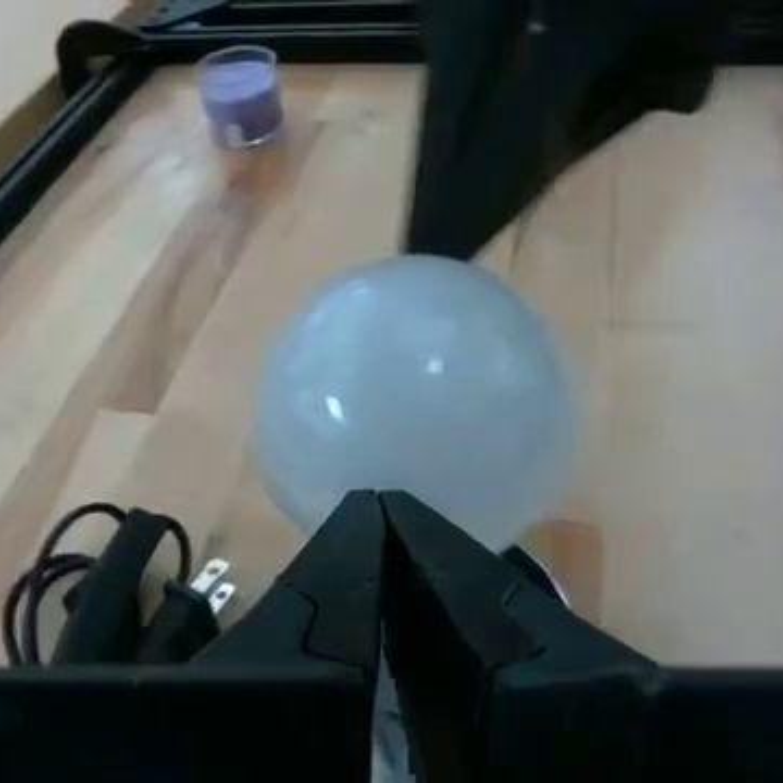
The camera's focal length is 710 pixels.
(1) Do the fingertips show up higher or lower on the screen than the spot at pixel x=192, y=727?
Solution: higher
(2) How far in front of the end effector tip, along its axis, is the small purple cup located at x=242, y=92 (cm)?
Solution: approximately 36.6 cm
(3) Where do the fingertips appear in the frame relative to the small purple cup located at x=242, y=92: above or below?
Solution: below
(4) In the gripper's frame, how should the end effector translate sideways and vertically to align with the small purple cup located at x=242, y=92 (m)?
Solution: 0.057 m to the left, 0.085 m up
